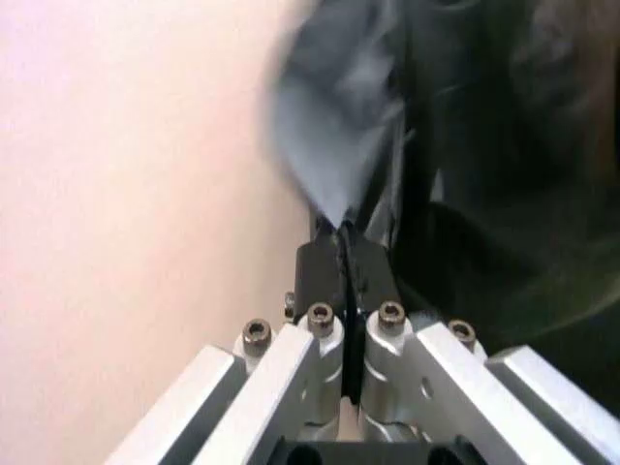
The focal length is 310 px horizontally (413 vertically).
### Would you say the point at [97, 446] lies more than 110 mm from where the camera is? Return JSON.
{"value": true}

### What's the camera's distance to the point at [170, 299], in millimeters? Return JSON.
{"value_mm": 259}

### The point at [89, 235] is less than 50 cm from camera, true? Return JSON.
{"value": true}

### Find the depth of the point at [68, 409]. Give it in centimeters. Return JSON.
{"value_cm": 24.1}

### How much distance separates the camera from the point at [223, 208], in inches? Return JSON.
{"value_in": 10.6}

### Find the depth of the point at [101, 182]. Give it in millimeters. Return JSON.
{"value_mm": 233}

